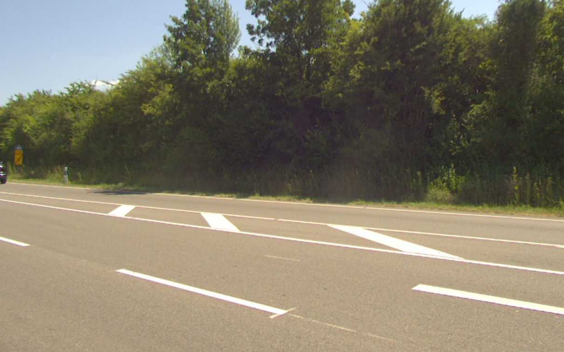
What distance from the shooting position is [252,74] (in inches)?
918

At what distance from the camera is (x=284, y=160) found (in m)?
22.2

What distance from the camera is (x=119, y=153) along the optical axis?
106 ft

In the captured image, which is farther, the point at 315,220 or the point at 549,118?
the point at 549,118

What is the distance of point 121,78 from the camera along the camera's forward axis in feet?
107

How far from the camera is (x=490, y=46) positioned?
17697 millimetres

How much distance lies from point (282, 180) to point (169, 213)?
846 centimetres

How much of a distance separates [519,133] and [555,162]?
56.7 inches

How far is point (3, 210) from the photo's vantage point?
15.2 m

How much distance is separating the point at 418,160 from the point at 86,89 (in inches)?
1303

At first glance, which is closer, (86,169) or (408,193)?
(408,193)

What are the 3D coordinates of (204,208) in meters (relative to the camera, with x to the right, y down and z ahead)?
(-2.46, 0.98, 15.03)

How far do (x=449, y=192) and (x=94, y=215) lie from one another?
10.9 metres

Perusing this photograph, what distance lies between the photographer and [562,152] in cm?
1461

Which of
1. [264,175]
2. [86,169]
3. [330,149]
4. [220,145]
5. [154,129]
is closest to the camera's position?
[330,149]

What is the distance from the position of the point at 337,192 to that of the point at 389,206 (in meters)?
3.94

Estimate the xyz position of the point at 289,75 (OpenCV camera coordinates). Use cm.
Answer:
(37, -471, 2225)

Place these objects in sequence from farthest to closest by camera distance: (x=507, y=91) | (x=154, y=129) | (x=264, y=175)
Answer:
(x=154, y=129) → (x=264, y=175) → (x=507, y=91)

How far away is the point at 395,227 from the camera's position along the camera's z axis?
32.3 feet

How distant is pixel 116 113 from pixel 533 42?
27553mm

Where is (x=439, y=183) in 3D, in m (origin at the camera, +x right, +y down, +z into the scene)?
(5.54, 0.26, 16.22)

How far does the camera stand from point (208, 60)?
938 inches

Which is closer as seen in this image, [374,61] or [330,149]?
[374,61]
